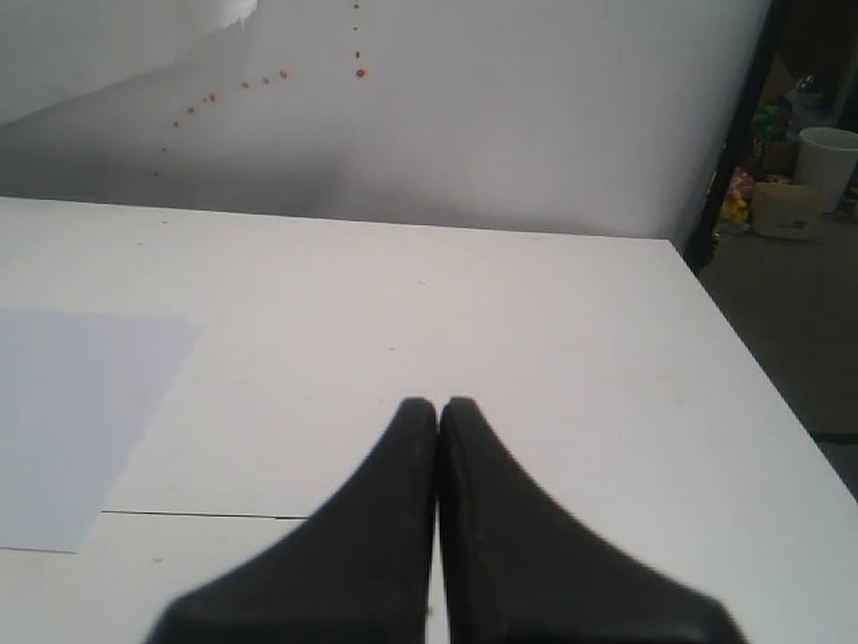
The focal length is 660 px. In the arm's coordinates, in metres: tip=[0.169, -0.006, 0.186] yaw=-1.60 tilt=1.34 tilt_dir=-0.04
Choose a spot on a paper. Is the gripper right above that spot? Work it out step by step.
Paper: at (85, 379)
Going straight down, the gripper lands: below the picture
Gap right in the picture ≈ -0.218 m
Gap up in the picture ≈ 0.269 m
Picture right, in the arm's axes = (cos(yaw), sin(yaw)) = (cos(-1.60), sin(-1.60)) = (-0.029, -1.000)
Picture up, in the arm's axes = (-sin(yaw), cos(yaw)) = (1.000, -0.029)
Move = gap right * picture right + gap up * picture up = -0.218 * (-0.029, -1.000) + 0.269 * (1.000, -0.029) = (0.275, 0.210) m
New position = tip + move = (0.169, -0.006) + (0.275, 0.210) = (0.444, 0.204) m
Distance to move = sqrt(0.275^2 + 0.210^2) = 0.346 m
Lined up (within 0.02 m)? 0.346 >= 0.02, so no
